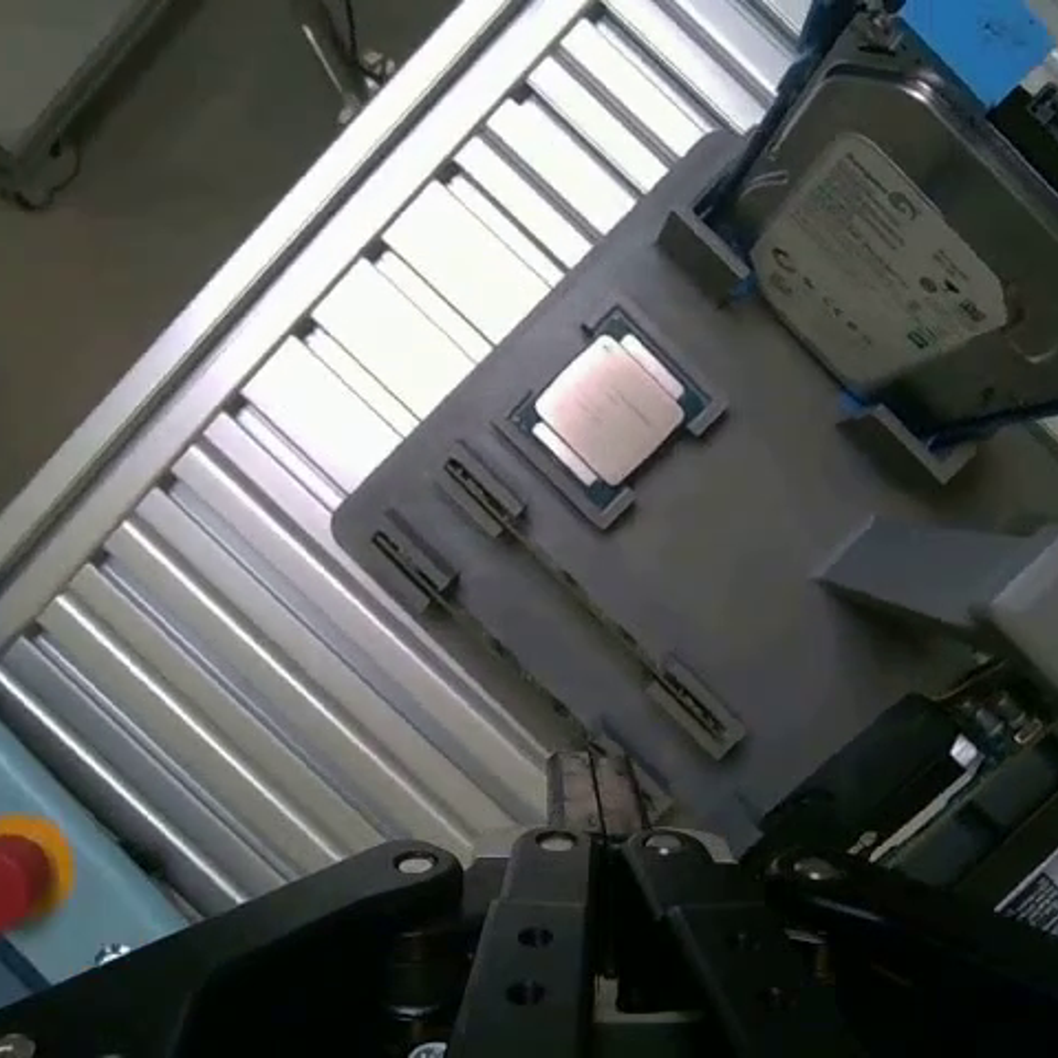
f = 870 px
The actual distance between the processor chip located at 613,413 and the red button located at 1,880 is close to 0.257 meters.
